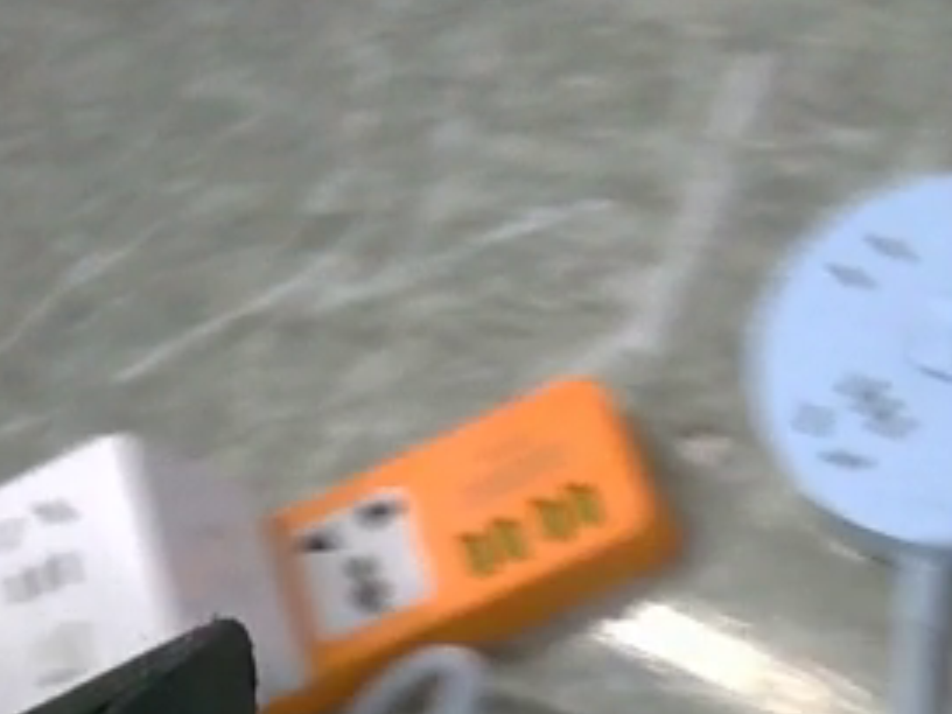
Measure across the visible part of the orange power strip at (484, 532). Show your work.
Physical size ≈ 10.3 cm
Edge pixels: (294, 622), (642, 458)
Apparent size = √((642 - 294)² + (622 - 458)²) = 385 px
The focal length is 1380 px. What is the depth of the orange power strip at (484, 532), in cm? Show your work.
Depth = focal length × physical size / apparent size = 1380 × 10.3 / 385 = 36.9 cm
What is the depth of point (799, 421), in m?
0.351
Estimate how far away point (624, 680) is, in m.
0.372
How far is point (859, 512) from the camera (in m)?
0.341
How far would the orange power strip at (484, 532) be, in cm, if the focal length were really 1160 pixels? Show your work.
Depth = focal length × physical size / apparent size = 1160 × 10.3 / 385 = 31.0 cm
